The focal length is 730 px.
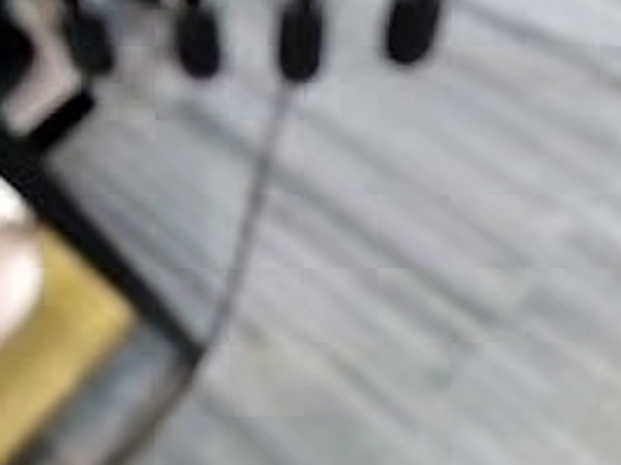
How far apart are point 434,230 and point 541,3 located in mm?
329

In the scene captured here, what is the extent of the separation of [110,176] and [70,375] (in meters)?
0.284

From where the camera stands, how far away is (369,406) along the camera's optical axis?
0.667 meters

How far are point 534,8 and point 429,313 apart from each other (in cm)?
40.4

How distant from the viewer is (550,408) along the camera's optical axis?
25.61 inches

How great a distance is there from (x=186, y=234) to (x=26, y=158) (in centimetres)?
42.8

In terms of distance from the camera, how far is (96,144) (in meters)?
0.832

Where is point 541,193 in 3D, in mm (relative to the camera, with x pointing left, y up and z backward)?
(-230, 41, -748)

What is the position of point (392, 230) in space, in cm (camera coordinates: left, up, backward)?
(-8.2, 0.3, -74.4)

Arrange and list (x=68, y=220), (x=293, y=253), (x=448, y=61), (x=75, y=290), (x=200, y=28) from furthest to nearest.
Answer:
(x=448, y=61) → (x=293, y=253) → (x=75, y=290) → (x=68, y=220) → (x=200, y=28)

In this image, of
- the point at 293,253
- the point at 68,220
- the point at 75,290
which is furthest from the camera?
the point at 293,253

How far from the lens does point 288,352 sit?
0.697 metres

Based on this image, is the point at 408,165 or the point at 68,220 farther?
the point at 408,165

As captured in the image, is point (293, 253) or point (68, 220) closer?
point (68, 220)

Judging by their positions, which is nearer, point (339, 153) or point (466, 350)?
point (466, 350)

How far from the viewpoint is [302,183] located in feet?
2.555

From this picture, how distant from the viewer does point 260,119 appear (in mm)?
824

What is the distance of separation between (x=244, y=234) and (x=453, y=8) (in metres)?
0.378

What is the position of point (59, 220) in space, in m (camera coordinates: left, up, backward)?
(0.137, 0.007, -0.392)

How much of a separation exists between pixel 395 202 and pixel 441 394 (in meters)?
0.199

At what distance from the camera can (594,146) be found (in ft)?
2.522

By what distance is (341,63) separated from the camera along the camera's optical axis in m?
0.847

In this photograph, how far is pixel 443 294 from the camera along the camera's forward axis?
70.8 centimetres
